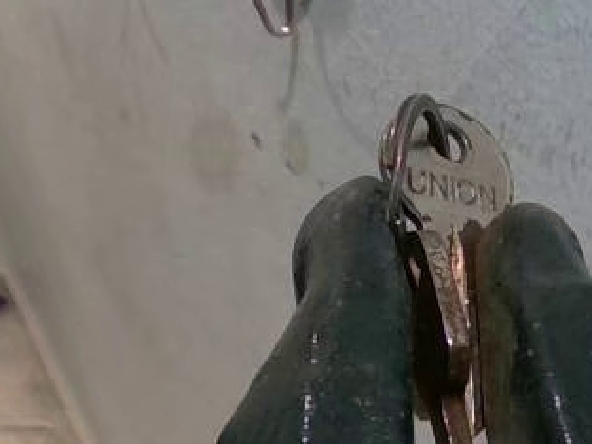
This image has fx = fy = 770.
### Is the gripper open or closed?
Closed on an object.

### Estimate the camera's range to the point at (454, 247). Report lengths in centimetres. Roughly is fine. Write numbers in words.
nine centimetres

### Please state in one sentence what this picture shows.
The picture shows a gripper with dark fingers holding metal keys on a ring in front of a pale, marked surface.

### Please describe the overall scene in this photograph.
Two dark, glossy gripper fingers hold a bunch of metal keys on a ring, and the round head of one key is stamped with the word UNION. Behind them is a pale, greyish surface with smudges and faint marks. A bent metal wire or hook is partly visible at the top edge.

